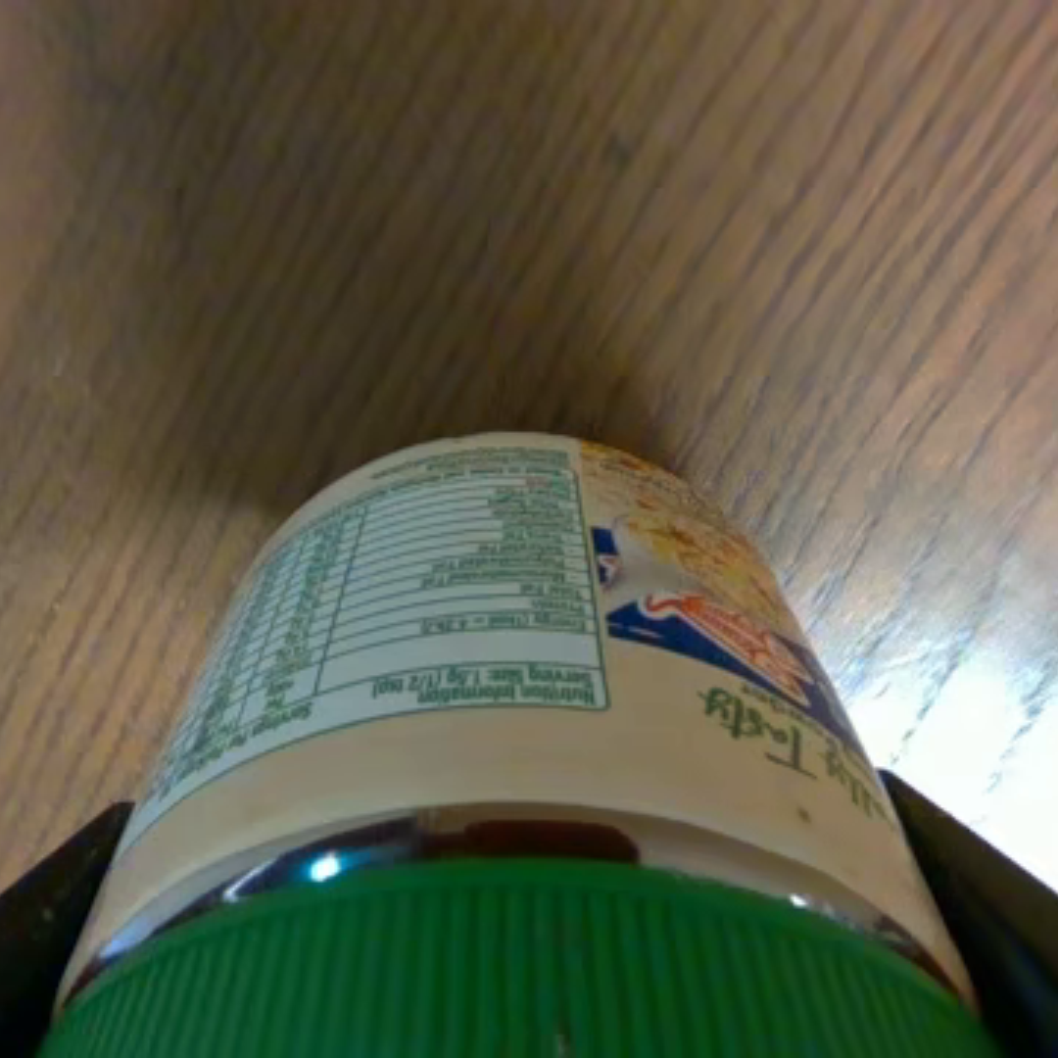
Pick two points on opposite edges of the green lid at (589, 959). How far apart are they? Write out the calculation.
True span ≈ 4.8 cm
Edges: (124, 959), (903, 959)
Apparent span = 903 − 124 = 779 px
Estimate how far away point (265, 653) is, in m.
0.080
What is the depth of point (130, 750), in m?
0.149
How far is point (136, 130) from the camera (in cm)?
12.8
